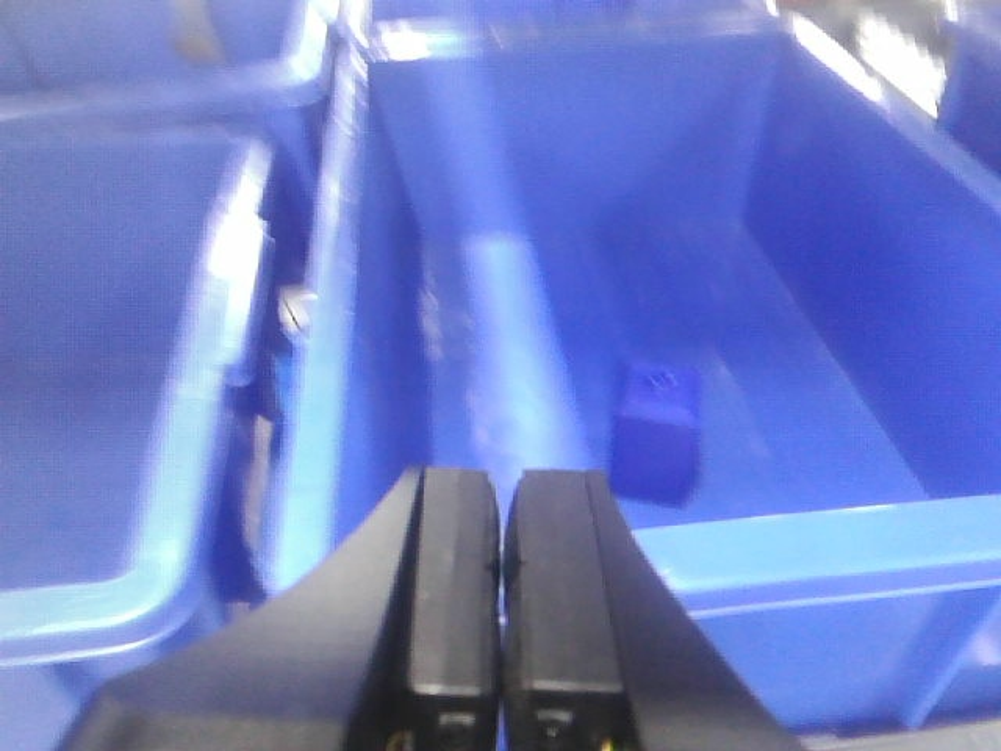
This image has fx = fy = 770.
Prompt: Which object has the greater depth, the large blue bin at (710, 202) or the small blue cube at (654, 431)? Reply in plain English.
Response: For the large blue bin at (710, 202) versus the small blue cube at (654, 431), the deeper object is the large blue bin.

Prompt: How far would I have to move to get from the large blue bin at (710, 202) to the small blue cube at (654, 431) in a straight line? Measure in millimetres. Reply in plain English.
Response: Taking depth into account, the large blue bin at (710, 202) and the small blue cube at (654, 431) are 323 millimetres apart.

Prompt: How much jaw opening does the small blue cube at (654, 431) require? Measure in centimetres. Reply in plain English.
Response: In reality, the small blue cube at (654, 431) is 4.4 centimetres wide.

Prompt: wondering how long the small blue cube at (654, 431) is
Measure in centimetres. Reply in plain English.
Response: A ruler laid along the small blue cube at (654, 431) would read about 8.0 centimetres.

